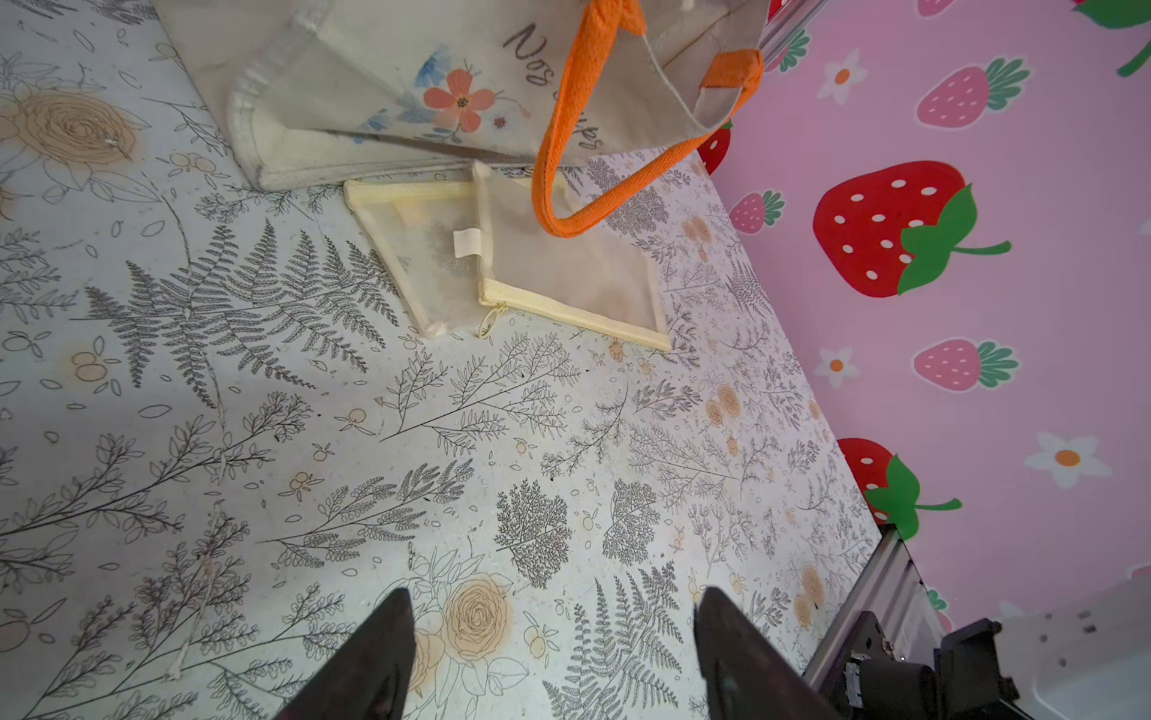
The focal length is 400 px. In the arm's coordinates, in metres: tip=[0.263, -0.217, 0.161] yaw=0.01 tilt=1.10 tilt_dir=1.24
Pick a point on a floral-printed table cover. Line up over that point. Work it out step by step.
Floral-printed table cover: pixel (261, 458)
Spot straight below the gripper: (396, 612)
Error right in the picture ≈ -0.078 m
Error up in the picture ≈ 0.062 m
Picture right, in the arm's axes = (cos(yaw), sin(yaw)) = (cos(0.01), sin(0.01)) = (1.000, 0.010)
Picture up, in the arm's axes = (-sin(yaw), cos(yaw)) = (-0.010, 1.000)
Move = error right * picture right + error up * picture up = -0.078 * (1.000, 0.010) + 0.062 * (-0.010, 1.000) = (-0.079, 0.061) m
Goal = tip + move = (0.263, -0.217) + (-0.079, 0.061) = (0.184, -0.156) m
Distance to move = sqrt((-0.079)^2 + 0.061^2) = 0.100 m
Already lined up (within 0.02 m)? 0.100 >= 0.02, so no
